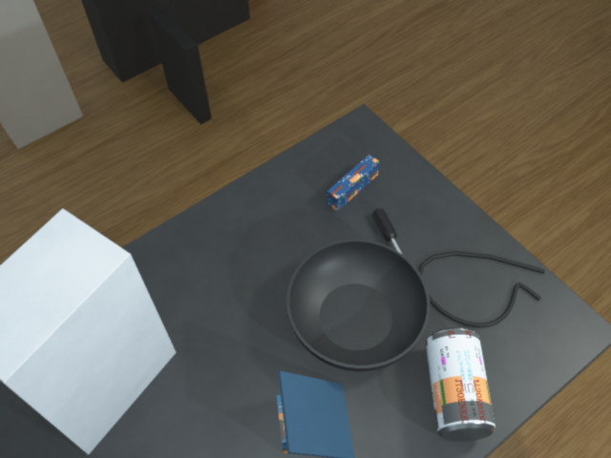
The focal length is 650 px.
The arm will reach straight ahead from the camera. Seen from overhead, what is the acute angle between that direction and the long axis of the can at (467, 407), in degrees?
1 degree
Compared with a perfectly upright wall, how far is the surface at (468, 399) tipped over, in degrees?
90 degrees
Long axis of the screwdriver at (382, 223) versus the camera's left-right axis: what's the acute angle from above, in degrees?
69 degrees
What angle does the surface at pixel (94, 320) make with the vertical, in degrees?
0 degrees
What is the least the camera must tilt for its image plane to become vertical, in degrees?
57 degrees
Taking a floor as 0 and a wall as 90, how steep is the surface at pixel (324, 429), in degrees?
45 degrees
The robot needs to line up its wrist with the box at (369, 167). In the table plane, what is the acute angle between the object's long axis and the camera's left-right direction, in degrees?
46 degrees
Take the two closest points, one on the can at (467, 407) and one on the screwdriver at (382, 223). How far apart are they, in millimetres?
111 mm
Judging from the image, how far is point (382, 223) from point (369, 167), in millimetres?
92 mm
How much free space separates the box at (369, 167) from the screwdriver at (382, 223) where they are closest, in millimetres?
43 mm
